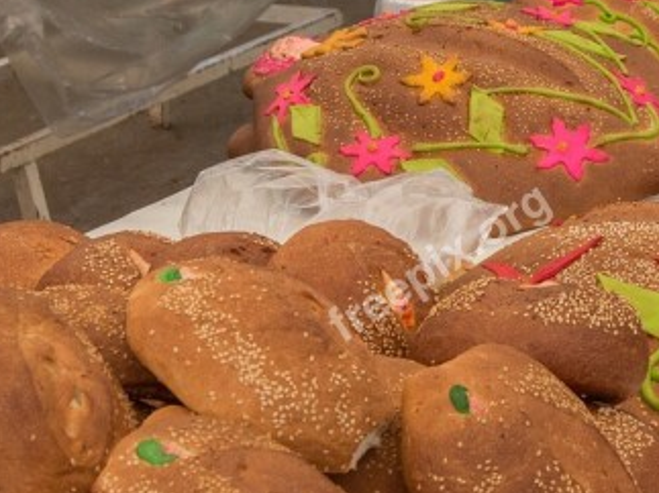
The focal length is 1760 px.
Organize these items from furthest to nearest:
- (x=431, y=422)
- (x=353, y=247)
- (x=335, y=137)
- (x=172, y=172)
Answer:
(x=172, y=172), (x=335, y=137), (x=353, y=247), (x=431, y=422)

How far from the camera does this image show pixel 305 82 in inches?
89.9

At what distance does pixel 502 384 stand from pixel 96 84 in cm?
292

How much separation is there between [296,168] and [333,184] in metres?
0.07

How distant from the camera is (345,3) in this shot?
707 cm

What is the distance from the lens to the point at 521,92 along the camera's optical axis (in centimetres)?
223

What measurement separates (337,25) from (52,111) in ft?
4.42

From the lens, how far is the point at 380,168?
2140mm

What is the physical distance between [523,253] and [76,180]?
154 inches

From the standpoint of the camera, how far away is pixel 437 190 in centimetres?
201

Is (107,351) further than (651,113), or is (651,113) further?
(651,113)

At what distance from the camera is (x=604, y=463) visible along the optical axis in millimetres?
1319

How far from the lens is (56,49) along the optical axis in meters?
4.01

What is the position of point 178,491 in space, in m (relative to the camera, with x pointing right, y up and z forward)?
(-0.09, -0.15, 1.11)

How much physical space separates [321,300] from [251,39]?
3.69 meters

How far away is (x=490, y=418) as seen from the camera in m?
1.25

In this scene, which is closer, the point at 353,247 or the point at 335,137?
the point at 353,247

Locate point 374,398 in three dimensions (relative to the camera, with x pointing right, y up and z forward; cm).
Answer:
(3, -11, 125)

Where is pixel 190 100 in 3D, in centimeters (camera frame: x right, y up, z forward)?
(-49, 52, 634)

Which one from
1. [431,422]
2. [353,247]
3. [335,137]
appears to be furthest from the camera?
[335,137]

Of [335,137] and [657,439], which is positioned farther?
[335,137]

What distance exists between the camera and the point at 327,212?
2.01 m

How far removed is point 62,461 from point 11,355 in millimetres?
78
